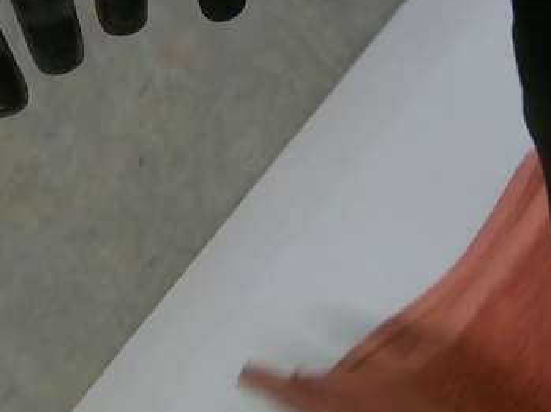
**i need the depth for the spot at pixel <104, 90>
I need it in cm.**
56.9 centimetres.

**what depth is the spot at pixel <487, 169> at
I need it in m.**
0.341 metres.

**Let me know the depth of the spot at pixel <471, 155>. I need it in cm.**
36.1 centimetres.

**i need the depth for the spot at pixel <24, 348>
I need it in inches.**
21.7 inches.

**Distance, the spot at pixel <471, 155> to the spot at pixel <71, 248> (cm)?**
36.8 centimetres.

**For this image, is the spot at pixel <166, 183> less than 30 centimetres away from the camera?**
No.

